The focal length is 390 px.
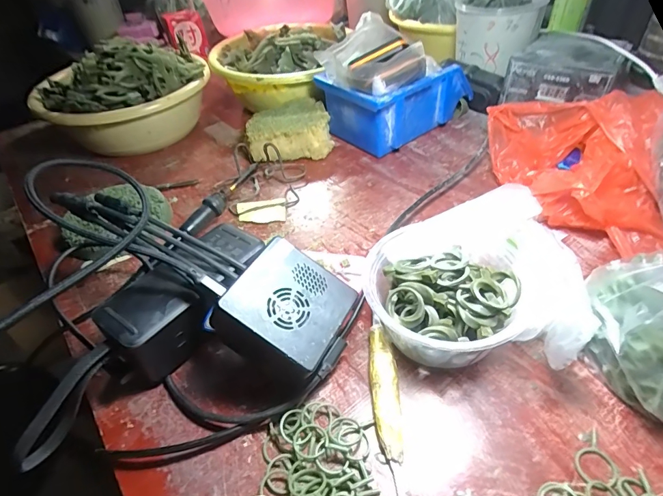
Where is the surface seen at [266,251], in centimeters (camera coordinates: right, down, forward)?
(-4.6, 0.3, 28.2)

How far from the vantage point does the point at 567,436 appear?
0.242m

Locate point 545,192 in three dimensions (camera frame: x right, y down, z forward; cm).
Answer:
(21.0, -5.4, 38.2)

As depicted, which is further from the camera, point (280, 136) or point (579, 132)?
point (280, 136)

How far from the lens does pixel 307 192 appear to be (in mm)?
470

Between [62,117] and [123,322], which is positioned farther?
[62,117]

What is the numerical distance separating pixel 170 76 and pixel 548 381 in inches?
20.82

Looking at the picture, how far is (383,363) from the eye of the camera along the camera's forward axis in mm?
281

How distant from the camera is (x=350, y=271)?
0.338 metres

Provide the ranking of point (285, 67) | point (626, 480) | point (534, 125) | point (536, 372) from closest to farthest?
point (626, 480), point (536, 372), point (534, 125), point (285, 67)

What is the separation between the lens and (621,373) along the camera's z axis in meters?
0.251

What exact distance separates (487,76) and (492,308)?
40.9cm

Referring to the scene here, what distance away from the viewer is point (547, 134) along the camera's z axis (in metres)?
0.457

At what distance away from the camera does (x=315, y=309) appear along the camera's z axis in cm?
26.9

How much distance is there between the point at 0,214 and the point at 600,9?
1.877 meters

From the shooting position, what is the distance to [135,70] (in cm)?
50.6

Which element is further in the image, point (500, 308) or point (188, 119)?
point (188, 119)

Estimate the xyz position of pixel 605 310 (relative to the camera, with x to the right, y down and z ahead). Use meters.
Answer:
(0.187, 0.042, 0.262)

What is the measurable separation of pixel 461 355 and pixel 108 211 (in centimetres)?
28.4

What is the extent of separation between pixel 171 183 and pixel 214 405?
0.307 metres

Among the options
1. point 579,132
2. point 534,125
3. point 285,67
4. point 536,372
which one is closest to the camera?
point 536,372

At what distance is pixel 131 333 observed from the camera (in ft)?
0.865
